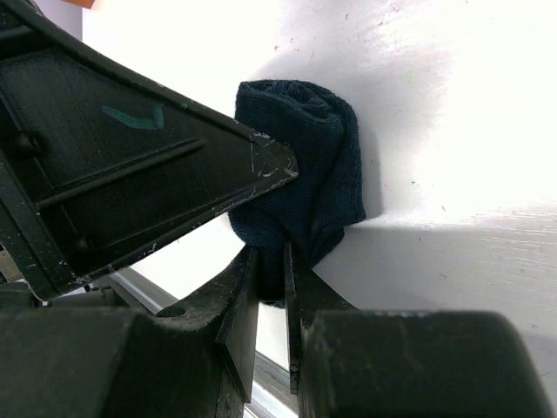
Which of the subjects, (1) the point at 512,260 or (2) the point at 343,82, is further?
(2) the point at 343,82

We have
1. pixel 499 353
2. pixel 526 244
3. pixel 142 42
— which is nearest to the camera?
pixel 499 353

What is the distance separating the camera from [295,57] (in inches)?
5.68

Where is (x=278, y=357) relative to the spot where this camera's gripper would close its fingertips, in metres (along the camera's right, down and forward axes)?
(0.002, 0.052, 0.010)

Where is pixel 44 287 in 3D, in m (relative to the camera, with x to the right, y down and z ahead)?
(-0.062, 0.021, 0.087)

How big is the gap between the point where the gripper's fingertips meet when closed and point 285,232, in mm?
21

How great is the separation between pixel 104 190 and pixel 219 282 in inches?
1.65

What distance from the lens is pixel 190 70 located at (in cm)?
22.0

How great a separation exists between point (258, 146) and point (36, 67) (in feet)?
0.209

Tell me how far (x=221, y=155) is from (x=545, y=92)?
0.088 m

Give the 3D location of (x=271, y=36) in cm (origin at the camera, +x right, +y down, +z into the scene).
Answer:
(-0.7, -7.9, 15.6)

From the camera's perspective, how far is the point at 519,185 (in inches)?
3.32

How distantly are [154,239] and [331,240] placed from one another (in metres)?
0.062

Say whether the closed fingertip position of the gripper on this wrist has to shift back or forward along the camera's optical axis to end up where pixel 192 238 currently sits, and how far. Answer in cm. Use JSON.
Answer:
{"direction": "forward", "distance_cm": 7.8}

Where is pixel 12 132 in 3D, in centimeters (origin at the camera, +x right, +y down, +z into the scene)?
(-6.9, -1.9, 8.6)

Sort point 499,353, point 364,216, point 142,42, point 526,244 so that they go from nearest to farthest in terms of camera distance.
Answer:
point 499,353, point 526,244, point 364,216, point 142,42

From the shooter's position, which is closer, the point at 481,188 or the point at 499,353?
the point at 499,353

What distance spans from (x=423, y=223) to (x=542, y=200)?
0.031 m

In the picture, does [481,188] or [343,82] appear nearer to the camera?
[481,188]

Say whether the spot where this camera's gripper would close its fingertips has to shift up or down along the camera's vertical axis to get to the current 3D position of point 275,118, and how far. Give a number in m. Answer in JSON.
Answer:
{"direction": "up", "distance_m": 0.051}

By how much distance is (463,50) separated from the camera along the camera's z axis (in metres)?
0.093

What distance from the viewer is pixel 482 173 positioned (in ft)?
0.297

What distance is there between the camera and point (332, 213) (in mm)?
123

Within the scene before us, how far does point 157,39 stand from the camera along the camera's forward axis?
260 mm

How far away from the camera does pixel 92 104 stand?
9.3cm

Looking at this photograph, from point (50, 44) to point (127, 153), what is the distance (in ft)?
0.104

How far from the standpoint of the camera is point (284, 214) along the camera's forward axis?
0.421ft
